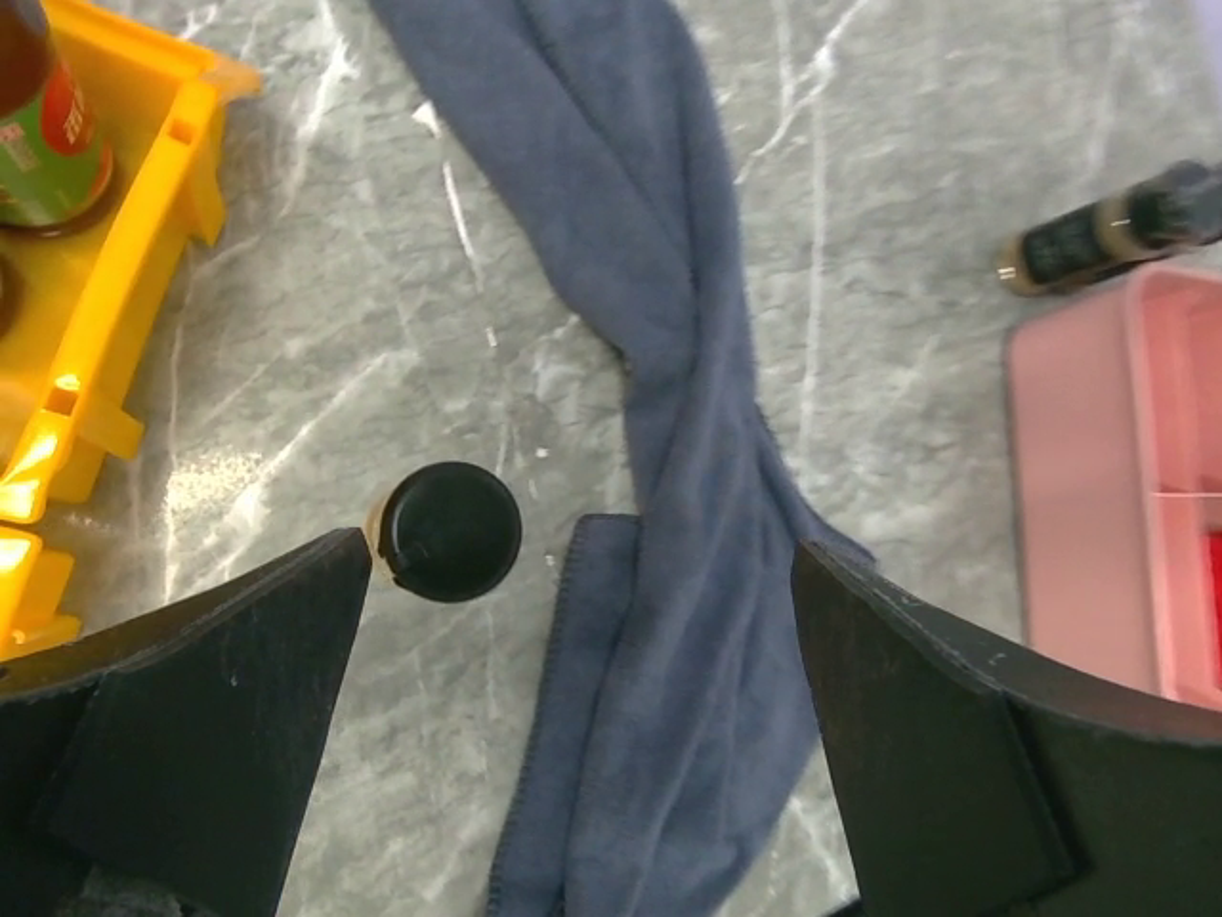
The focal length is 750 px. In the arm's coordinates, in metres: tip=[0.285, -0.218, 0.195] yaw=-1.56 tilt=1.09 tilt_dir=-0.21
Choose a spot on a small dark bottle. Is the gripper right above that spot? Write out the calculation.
Small dark bottle: pixel (1169, 214)
Spot straight below the gripper: (490, 562)
Gap right in the picture ≈ 0.327 m
Gap up in the picture ≈ 0.176 m
Picture right, in the arm's axes = (cos(yaw), sin(yaw)) = (cos(-1.56), sin(-1.56)) = (0.011, -1.000)
Picture up, in the arm's axes = (-sin(yaw), cos(yaw)) = (1.000, 0.011)
Move = gap right × picture right + gap up × picture up = 0.327 × (0.011, -1.000) + 0.176 × (1.000, 0.011) = (0.180, -0.325) m
Goal = tip + move = (0.285, -0.218) + (0.180, -0.325) = (0.465, -0.543) m
Length of the move = √(0.180² + (-0.325)²) = 0.372 m
Lined up (within 0.02 m)? 0.372 ≥ 0.02, so no
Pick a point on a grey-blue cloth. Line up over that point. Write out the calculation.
Grey-blue cloth: pixel (673, 736)
Spot straight below the gripper: (490, 562)
Gap right in the picture ≈ 0.106 m
Gap up in the picture ≈ -0.069 m
Picture right, in the arm's axes = (cos(yaw), sin(yaw)) = (cos(-1.56), sin(-1.56)) = (0.011, -1.000)
Picture up, in the arm's axes = (-sin(yaw), cos(yaw)) = (1.000, 0.011)
Move = gap right × picture right + gap up × picture up = 0.106 × (0.011, -1.000) + (-0.069) × (1.000, 0.011) = (-0.068, -0.107) m
Goal = tip + move = (0.285, -0.218) + (-0.068, -0.107) = (0.217, -0.325) m
Length of the move = √((-0.068)² + (-0.107)²) = 0.127 m
Lined up before the move (within 0.02 m)? 0.127 ≥ 0.02, so no
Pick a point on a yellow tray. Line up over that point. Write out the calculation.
Yellow tray: pixel (90, 287)
Spot straight below the gripper: (490, 562)
Gap right in the picture ≈ -0.112 m
Gap up in the picture ≈ 0.075 m
Picture right, in the arm's axes = (cos(yaw), sin(yaw)) = (cos(-1.56), sin(-1.56)) = (0.011, -1.000)
Picture up, in the arm's axes = (-sin(yaw), cos(yaw)) = (1.000, 0.011)
Move = gap right × picture right + gap up × picture up = -0.112 × (0.011, -1.000) + 0.075 × (1.000, 0.011) = (0.074, 0.113) m
Goal = tip + move = (0.285, -0.218) + (0.074, 0.113) = (0.359, -0.105) m
Length of the move = √(0.074² + 0.113²) = 0.135 m
Lined up before the move (within 0.02 m)? 0.135 ≥ 0.02, so no
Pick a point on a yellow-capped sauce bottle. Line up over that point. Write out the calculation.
Yellow-capped sauce bottle: pixel (58, 161)
Spot straight below the gripper: (490, 562)
Gap right in the picture ≈ -0.132 m
Gap up in the picture ≈ 0.123 m
Picture right, in the arm's axes = (cos(yaw), sin(yaw)) = (cos(-1.56), sin(-1.56)) = (0.011, -1.000)
Picture up, in the arm's axes = (-sin(yaw), cos(yaw)) = (1.000, 0.011)
Move = gap right × picture right + gap up × picture up = -0.132 × (0.011, -1.000) + 0.123 × (1.000, 0.011) = (0.122, 0.133) m
Goal = tip + move = (0.285, -0.218) + (0.122, 0.133) = (0.407, -0.085) m
Length of the move = √(0.122² + 0.133²) = 0.180 m
Lined up before the move (within 0.02 m)? 0.180 ≥ 0.02, so no
